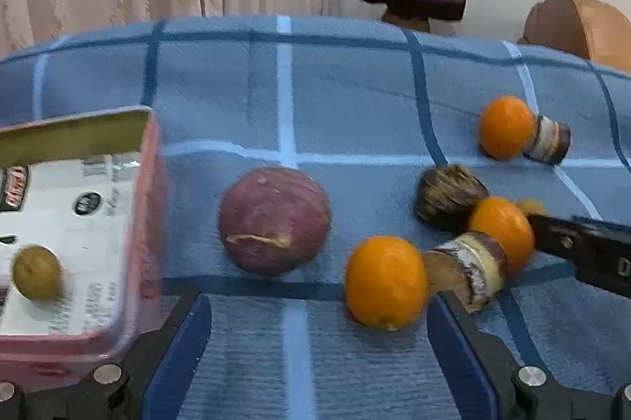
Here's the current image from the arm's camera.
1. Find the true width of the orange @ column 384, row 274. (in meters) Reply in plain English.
The width of the orange @ column 384, row 274 is 0.034 meters.
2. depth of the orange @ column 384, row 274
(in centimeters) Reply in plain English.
From the lens, the orange @ column 384, row 274 is about 15.0 centimeters away.
